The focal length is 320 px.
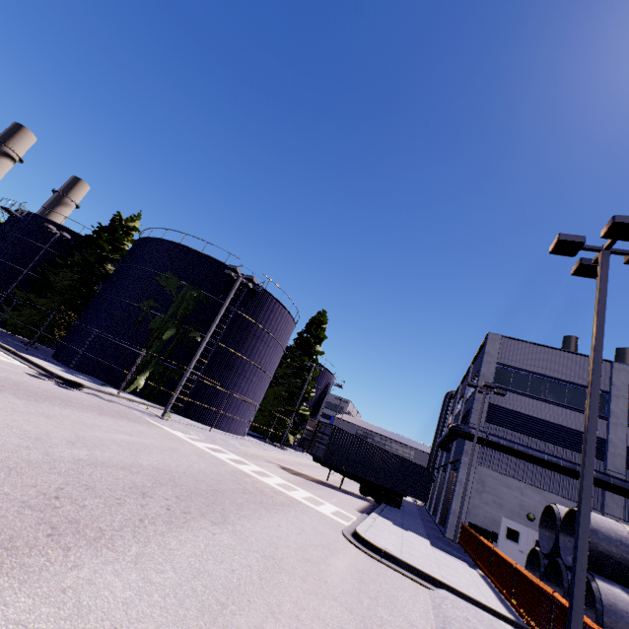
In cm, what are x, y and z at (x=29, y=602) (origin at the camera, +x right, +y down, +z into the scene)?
(-274, 276, 302)

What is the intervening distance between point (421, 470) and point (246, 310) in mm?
19565

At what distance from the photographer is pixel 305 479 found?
65.1 feet

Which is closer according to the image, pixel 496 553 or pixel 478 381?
pixel 496 553

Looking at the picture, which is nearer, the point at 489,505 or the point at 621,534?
the point at 621,534

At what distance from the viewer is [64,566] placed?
3682 mm

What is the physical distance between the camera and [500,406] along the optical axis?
23195mm

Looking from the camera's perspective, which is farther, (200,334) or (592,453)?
(200,334)

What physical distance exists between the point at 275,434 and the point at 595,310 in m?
34.1

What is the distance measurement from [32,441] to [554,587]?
1754 cm

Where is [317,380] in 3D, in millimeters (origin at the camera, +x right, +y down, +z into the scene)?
(458, 9638, 46147)

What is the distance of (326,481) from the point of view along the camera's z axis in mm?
23973

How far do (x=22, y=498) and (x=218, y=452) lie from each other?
39.9 ft

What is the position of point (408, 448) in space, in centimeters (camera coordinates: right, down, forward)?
(1944, 2775, 6537)

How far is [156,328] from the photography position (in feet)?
78.6

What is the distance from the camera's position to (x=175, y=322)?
24.2 m

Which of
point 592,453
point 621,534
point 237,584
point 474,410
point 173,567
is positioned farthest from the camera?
point 474,410

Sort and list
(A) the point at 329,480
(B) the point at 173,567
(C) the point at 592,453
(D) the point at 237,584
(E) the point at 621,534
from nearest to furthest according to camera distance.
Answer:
(B) the point at 173,567, (D) the point at 237,584, (C) the point at 592,453, (E) the point at 621,534, (A) the point at 329,480

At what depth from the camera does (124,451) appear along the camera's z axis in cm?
922

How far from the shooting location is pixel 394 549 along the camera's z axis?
1038 centimetres

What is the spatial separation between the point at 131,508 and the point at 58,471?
1.62m

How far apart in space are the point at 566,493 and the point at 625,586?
506 inches

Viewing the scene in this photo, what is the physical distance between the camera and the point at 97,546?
4302 mm
